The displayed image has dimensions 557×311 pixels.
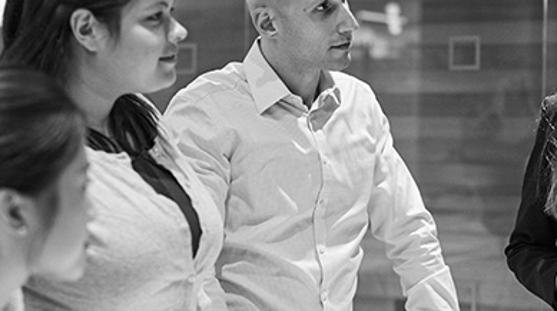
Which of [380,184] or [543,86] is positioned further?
[543,86]

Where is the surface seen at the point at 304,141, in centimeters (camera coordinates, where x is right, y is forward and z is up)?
(7, 306, 4)

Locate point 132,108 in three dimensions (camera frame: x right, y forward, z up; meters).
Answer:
(-0.28, 2.29, 0.09)

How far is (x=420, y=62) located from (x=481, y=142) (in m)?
0.47

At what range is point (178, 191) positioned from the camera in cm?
223

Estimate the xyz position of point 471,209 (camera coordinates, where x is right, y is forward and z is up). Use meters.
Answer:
(0.86, 5.30, -0.24)

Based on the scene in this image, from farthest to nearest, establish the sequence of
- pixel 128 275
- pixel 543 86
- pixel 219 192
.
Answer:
pixel 543 86 > pixel 219 192 > pixel 128 275

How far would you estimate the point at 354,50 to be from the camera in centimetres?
559

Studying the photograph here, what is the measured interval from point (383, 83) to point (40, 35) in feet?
11.6

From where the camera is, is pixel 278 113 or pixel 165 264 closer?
pixel 165 264

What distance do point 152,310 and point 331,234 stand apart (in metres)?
1.06

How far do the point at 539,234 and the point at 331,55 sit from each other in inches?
27.9

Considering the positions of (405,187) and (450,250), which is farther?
(450,250)

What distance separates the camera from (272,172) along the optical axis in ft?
9.85

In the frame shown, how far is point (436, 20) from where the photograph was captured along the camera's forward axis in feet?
17.8

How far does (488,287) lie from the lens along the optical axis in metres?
5.24

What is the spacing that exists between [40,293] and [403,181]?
147cm

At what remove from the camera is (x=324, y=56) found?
10.2ft

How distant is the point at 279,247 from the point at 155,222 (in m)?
0.95

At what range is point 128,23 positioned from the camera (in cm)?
215

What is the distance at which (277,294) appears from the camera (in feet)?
9.79

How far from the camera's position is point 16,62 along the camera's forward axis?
2121mm

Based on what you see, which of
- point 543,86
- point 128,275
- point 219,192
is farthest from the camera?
point 543,86
